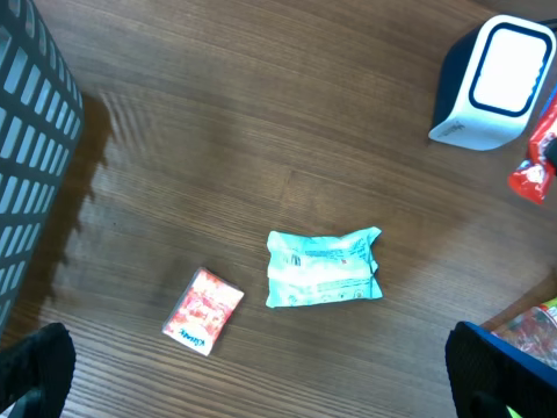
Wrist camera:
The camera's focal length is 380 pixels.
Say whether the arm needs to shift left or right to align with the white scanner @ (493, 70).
It's right for the white scanner @ (493, 70).
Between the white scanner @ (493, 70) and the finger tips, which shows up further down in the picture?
In the picture, the finger tips appear further down.
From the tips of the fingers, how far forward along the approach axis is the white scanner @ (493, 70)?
33.8 centimeters forward.
